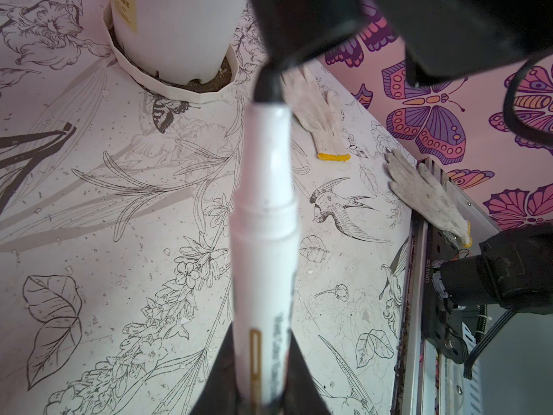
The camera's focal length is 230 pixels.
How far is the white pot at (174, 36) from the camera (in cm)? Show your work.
Real size ≈ 12.4 cm
Opposite edges: (118, 42), (230, 42)
Apparent size = 230 − 118 = 112 px
Distance from the camera = focal length × real size ÷ apparent size = 230 × 12.4 ÷ 112 = 25.5 cm
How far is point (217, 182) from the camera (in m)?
0.268
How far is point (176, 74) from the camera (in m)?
0.280
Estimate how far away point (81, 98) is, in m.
0.234
